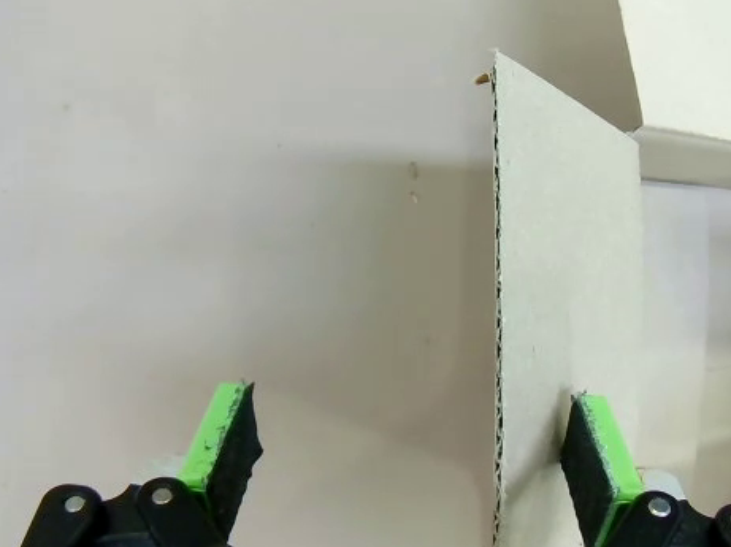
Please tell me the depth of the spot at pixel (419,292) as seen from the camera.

30.6 cm.

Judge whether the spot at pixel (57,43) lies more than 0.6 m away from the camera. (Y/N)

N.

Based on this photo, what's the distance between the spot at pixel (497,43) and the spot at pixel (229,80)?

15.5 cm.

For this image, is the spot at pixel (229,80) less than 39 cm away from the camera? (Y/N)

Y.

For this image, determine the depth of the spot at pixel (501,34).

31.5 cm.

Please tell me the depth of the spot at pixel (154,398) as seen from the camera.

28.4 cm.

